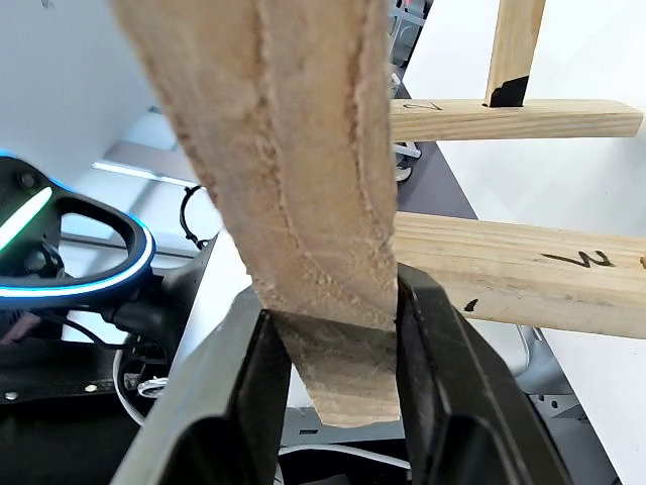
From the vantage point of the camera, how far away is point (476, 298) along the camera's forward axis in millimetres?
112

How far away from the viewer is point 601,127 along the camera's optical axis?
0.760 ft

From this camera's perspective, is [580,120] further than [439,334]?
Yes

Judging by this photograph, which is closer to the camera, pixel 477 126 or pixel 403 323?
pixel 403 323

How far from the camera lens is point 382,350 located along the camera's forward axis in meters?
0.079

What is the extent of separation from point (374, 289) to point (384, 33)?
0.145 feet

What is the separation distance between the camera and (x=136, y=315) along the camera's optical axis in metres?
0.247

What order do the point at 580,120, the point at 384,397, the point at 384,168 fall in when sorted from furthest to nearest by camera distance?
the point at 580,120
the point at 384,397
the point at 384,168

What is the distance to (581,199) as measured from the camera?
0.285 m

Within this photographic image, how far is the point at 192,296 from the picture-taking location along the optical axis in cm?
25.2

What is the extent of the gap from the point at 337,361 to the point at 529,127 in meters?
0.241

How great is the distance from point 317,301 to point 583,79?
39.2cm

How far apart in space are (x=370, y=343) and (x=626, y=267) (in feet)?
0.374

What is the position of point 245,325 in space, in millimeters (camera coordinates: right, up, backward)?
(-19, -15, -66)

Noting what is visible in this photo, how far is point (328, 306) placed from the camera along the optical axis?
0.226ft

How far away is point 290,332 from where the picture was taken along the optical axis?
7.5 centimetres

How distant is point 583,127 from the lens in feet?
0.757

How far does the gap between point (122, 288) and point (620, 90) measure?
445 mm

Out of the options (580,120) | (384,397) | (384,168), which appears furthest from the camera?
(580,120)

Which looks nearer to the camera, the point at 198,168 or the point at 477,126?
the point at 198,168

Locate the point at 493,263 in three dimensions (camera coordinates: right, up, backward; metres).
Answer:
(0.059, -0.002, -0.116)

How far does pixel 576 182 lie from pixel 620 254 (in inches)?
8.44

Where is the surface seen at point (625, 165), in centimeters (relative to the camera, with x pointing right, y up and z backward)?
(24.0, 7.7, -25.1)
